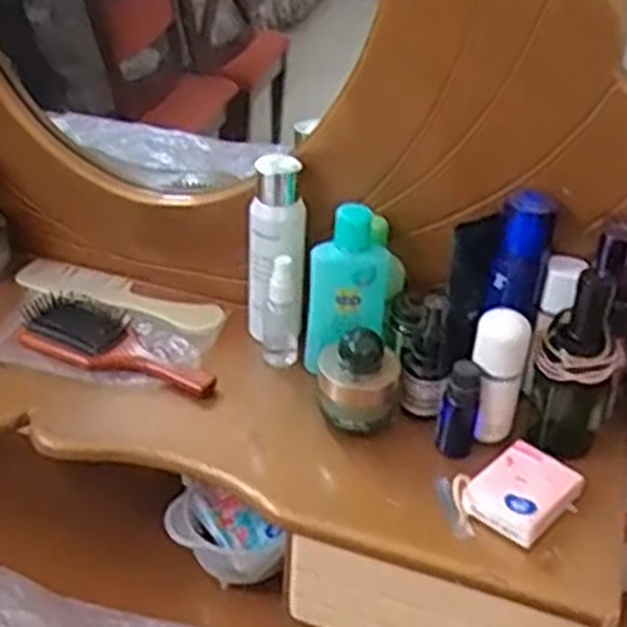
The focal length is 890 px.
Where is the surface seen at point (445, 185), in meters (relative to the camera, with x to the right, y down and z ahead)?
(0.105, -0.102, 0.707)

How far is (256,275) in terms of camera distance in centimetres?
75.0

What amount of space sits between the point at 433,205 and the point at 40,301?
1.166 ft

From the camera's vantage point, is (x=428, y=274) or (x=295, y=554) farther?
(x=428, y=274)

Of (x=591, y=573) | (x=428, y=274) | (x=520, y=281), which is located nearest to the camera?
(x=591, y=573)

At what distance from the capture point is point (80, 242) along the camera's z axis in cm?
87.2

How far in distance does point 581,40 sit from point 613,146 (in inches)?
3.20

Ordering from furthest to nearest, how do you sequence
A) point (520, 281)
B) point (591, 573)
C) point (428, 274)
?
point (428, 274), point (520, 281), point (591, 573)

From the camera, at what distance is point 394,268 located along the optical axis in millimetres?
728

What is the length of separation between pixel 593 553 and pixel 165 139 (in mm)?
980

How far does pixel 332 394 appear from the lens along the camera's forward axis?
68.1 cm

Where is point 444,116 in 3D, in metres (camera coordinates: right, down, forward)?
(0.100, -0.150, 0.675)

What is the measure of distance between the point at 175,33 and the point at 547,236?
177.6 cm

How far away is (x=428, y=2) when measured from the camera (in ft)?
2.087

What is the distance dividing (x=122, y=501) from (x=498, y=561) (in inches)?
14.94

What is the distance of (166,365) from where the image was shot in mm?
746

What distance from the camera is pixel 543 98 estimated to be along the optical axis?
640 mm

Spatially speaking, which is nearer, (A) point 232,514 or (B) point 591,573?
(B) point 591,573

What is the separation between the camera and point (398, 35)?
652mm

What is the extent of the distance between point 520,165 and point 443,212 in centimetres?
7.7

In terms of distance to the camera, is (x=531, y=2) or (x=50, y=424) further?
(x=50, y=424)

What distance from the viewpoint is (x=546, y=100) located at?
0.640 metres

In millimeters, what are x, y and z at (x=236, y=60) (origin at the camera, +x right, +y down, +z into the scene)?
(-237, -784, 2709)
